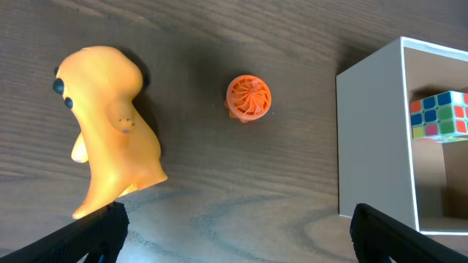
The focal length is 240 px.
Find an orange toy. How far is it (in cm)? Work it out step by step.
Position in the image: (98, 83)
Endpoints: (85, 48), (120, 196)
Apparent span = √((120 - 85)² + (196 - 48)²) = 152 px
Real span ≈ 12.8 cm
Distance from the camera = focal length · real span / apparent span = 240 · 12.8 / 152 = 20.2 cm
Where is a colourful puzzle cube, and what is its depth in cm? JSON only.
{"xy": [439, 112], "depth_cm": 30.8}
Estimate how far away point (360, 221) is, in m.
0.089
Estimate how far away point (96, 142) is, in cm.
18.5
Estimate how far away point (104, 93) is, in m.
0.196
